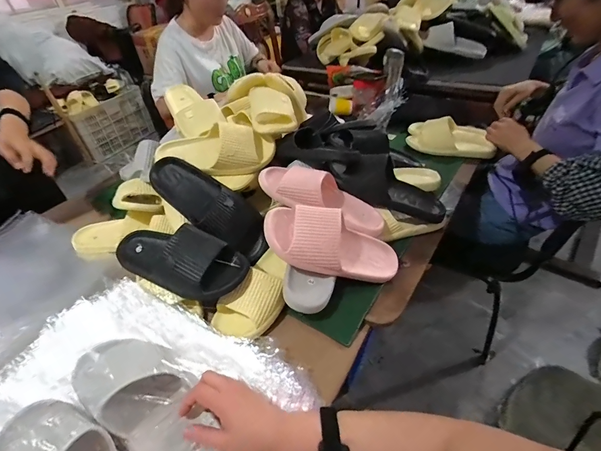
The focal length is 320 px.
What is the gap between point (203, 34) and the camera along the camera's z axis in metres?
1.39

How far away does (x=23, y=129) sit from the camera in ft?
2.55

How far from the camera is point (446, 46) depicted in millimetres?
1397

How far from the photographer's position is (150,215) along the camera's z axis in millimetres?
718

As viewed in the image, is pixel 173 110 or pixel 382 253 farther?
pixel 173 110

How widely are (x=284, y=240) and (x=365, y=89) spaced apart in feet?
3.08

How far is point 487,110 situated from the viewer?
3.819 ft

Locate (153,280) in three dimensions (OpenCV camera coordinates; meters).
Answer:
(-0.269, 0.100, 0.588)

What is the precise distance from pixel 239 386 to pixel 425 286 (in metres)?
1.17

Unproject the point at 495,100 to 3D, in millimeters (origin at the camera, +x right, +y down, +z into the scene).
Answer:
(669, -428, 1103)

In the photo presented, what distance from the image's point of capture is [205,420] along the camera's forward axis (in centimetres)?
42.7

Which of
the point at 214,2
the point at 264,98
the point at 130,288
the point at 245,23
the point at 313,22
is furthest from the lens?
the point at 245,23

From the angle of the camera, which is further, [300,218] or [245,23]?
[245,23]

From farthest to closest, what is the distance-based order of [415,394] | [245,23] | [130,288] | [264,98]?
[245,23], [415,394], [264,98], [130,288]

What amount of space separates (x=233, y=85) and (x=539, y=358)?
1.44 metres

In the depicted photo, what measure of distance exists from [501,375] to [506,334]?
18.6 centimetres

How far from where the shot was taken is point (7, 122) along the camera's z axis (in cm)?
76.4

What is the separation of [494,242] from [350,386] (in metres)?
0.70

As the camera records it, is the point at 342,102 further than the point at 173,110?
Yes

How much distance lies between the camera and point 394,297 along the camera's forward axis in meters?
0.59

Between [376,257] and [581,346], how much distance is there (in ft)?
3.78

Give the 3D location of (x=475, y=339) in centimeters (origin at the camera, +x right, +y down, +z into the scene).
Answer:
(70.6, 46.0, 129.6)

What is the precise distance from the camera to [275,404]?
0.45 metres
